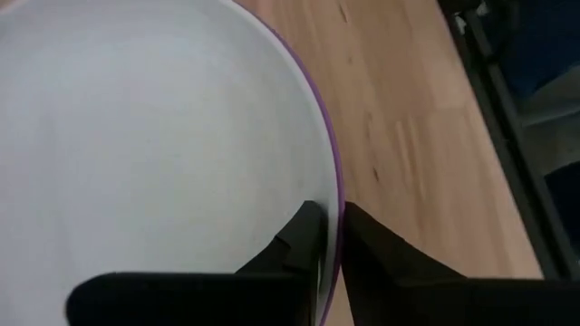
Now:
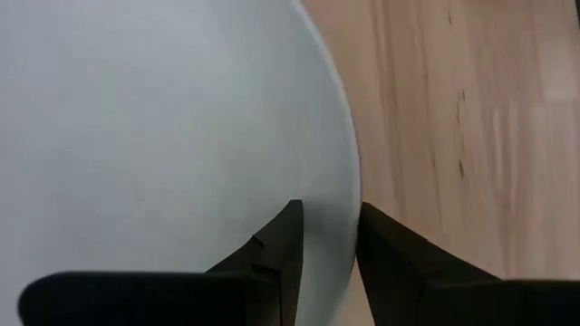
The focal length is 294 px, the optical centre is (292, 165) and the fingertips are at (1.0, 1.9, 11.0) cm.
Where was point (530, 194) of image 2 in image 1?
[437, 186]
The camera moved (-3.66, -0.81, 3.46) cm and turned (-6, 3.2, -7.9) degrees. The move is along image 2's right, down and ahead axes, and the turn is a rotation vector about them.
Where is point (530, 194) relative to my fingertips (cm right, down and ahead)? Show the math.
Match in image 1: (437, 186)
Lens distortion: small
Without the rotation = (437, 186) rotated by (6, -3.2, 7.9) degrees = (414, 173)
Disparity in x = 414 - 530 = -116 px
Pixels from centre = 414 - 292 = 122 px
Depth = (focal length × move right - pixels from centre × move ahead) / disparity = (294 × (-3.66) - 122 × 3.46) / (-116) = (-1076.04 - 422.12) / (-116) = -1498.16 / (-116) = 12.9 cm
Right of the camera ≈ 10.6 cm
Down from the camera ≈ 1.3 cm
Offset = (right, down, depth) - fingertips = (10.6, 1.3, 12.9) - (1.0, 1.9, 11.0) = (9.6, -0.6, 1.9) cm
Would the fingertips close on that exact spot? no
